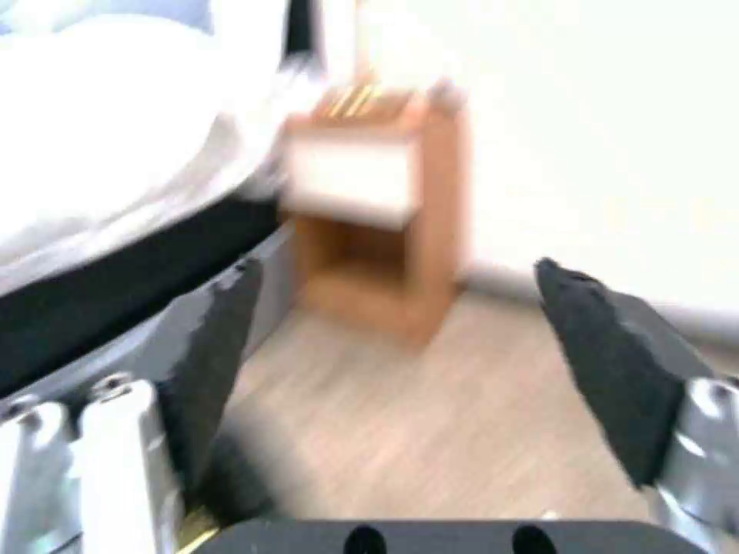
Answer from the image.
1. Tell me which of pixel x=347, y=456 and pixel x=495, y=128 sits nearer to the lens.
pixel x=347, y=456
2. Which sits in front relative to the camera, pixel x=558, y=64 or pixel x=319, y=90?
pixel x=558, y=64
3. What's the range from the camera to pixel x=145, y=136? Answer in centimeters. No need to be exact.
70
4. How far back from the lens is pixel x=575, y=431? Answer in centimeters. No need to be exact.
78
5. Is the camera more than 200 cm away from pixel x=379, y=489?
No
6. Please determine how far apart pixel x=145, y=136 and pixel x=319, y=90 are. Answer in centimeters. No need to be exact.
65
